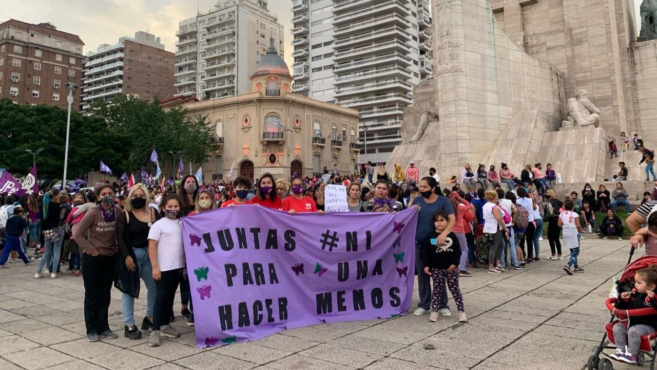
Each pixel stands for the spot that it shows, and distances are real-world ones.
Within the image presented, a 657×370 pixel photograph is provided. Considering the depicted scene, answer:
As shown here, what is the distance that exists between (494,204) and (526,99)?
687 inches

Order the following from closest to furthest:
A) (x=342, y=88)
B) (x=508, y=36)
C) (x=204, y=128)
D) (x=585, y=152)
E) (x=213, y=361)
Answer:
(x=213, y=361)
(x=585, y=152)
(x=508, y=36)
(x=204, y=128)
(x=342, y=88)

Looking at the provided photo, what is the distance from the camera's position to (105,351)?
15.6 feet

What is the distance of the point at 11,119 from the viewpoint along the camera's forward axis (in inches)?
1576

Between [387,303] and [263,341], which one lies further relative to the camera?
[387,303]

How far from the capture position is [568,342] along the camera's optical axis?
477cm

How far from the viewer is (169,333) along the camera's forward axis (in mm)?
5309

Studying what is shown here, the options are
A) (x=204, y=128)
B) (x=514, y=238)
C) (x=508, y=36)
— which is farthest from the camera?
(x=204, y=128)

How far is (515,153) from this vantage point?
22219 mm

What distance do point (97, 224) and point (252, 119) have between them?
1815 inches

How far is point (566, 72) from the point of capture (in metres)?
27.9

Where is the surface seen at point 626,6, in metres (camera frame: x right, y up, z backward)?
(21.79, 13.02, -30.83)

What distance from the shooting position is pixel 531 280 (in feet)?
28.3

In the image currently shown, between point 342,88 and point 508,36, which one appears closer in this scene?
point 508,36

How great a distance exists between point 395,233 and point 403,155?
20.4 meters

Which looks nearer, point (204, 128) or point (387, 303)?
point (387, 303)

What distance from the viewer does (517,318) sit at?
5.76m

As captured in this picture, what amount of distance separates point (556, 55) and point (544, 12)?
3.38m

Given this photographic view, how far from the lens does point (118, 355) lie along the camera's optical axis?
4625 mm

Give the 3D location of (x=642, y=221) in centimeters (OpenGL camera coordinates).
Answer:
(362, -42, -486)

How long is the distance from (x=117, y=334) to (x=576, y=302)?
6732 millimetres

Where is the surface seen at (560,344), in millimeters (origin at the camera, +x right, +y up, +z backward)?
(2585, -1778, -4711)

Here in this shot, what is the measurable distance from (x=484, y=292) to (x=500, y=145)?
673 inches
